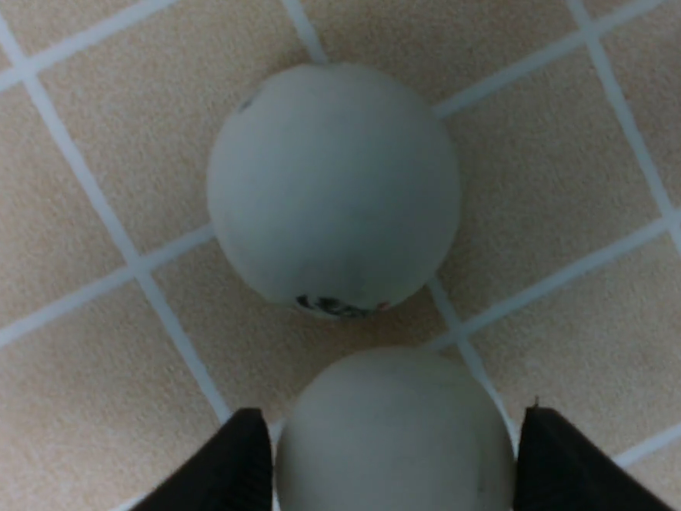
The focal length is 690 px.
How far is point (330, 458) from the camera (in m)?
0.10
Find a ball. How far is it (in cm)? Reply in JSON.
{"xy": [397, 460], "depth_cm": 9.9}
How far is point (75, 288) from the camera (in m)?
0.13
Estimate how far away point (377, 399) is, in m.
0.10
